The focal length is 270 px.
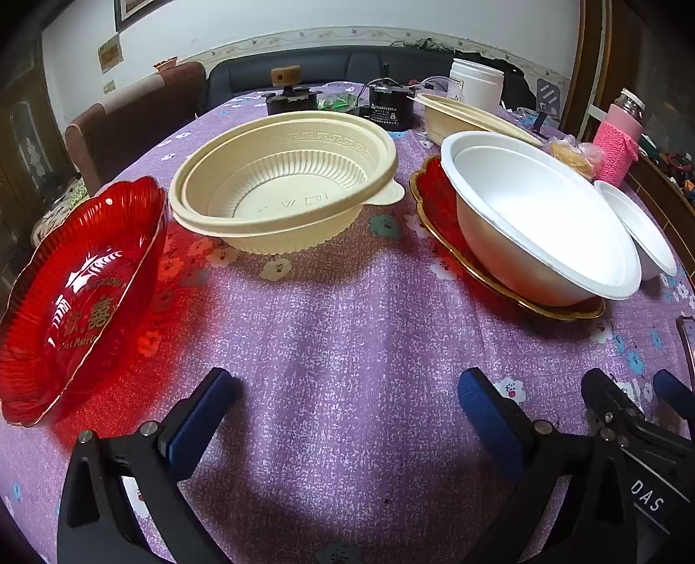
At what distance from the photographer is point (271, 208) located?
7.05 inches

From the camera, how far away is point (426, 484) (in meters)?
0.09

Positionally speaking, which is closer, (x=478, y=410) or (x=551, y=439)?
(x=551, y=439)

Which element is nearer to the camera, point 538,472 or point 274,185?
point 538,472

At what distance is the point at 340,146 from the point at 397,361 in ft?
0.52

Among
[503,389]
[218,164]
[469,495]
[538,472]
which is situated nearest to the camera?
[538,472]

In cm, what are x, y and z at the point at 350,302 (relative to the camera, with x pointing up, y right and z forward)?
(-0.5, 0.2, 14.0)

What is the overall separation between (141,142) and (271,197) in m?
1.38

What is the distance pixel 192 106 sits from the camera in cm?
111.2

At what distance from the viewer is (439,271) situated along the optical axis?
0.15m

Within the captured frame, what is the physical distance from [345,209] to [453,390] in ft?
0.32

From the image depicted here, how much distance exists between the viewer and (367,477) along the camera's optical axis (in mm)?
89

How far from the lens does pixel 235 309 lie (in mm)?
137

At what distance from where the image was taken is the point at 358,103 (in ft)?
0.96

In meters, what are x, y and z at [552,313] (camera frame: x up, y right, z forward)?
(-0.011, 0.104, 0.105)

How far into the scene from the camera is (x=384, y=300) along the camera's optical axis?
141 mm

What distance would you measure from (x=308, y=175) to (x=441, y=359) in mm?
166
